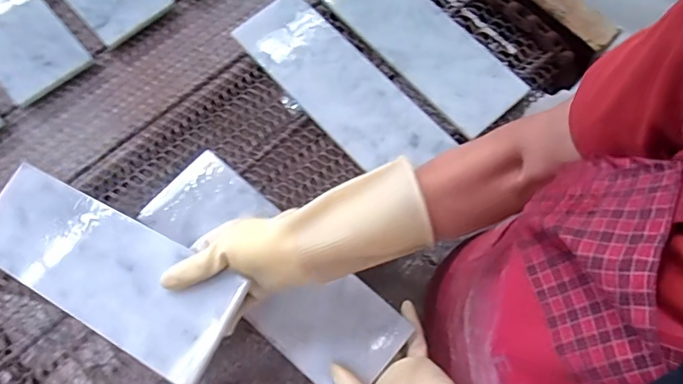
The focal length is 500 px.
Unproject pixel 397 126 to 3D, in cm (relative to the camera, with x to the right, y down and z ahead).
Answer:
(6.8, -8.0, 60.3)

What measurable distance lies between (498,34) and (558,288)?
0.490m

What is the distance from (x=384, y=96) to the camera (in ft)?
2.038

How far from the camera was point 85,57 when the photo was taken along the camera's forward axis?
2.142 feet

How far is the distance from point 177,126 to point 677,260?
549mm

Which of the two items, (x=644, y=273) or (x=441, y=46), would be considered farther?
(x=441, y=46)

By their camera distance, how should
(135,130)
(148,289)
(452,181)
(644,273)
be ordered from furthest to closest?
(135,130)
(148,289)
(452,181)
(644,273)

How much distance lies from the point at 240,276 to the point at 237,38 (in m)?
0.362

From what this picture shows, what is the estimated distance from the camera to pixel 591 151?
0.298 m

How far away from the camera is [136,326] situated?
17.49 inches

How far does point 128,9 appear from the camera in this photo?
677 millimetres

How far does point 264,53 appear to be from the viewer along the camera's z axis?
0.649 metres

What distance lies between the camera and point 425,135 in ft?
1.956

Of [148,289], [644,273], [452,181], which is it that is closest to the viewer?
[644,273]

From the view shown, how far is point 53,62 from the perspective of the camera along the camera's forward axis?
64.2 cm

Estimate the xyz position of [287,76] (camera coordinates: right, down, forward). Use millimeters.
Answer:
(-68, -147, 634)

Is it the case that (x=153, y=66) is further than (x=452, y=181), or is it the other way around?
(x=153, y=66)

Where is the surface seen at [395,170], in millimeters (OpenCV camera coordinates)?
(42, -17, 393)

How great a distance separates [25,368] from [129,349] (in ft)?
0.590

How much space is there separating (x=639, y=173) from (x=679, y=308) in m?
0.071

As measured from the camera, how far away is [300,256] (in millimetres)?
411

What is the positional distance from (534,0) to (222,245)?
559 mm
